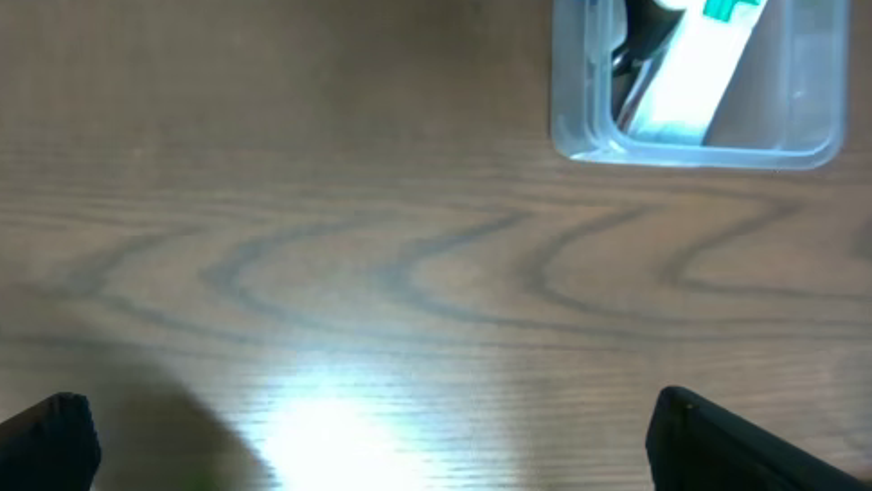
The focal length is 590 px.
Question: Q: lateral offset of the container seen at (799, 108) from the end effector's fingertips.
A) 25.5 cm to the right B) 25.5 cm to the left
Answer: A) 25.5 cm to the right

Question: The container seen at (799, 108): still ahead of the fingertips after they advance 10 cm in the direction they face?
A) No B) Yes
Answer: B) Yes

